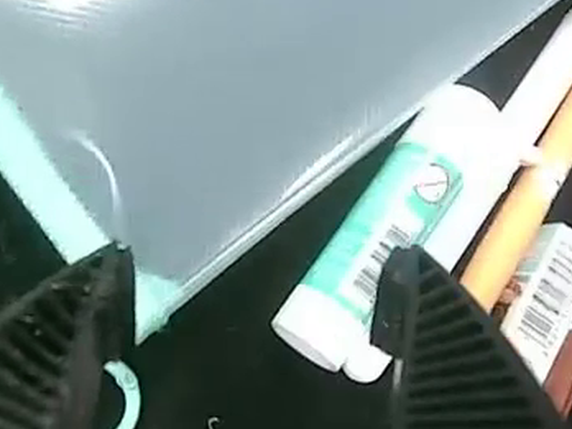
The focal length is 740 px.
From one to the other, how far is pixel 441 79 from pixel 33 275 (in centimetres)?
12.0

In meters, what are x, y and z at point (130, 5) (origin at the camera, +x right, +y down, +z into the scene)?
(-0.041, -0.056, 0.192)

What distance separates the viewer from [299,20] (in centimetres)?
20.0

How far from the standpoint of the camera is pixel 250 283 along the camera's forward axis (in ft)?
0.644

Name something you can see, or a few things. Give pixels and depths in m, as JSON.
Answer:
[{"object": "pouch", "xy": [283, 0], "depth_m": 0.200}]

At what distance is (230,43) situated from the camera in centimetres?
19.6

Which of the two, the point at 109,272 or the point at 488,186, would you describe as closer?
the point at 109,272

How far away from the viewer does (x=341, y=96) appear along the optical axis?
0.199 m

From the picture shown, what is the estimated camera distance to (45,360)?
0.332 ft

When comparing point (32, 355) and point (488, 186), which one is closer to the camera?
point (32, 355)

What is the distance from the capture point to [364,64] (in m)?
0.202

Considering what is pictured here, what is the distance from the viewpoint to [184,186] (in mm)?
187

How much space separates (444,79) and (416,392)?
0.397 feet

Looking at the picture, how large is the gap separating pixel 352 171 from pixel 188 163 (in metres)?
0.044

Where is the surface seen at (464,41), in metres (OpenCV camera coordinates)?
(0.049, -0.048, 0.208)

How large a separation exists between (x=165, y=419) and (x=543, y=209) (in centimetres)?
11.4

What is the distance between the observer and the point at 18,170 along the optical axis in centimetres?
16.4
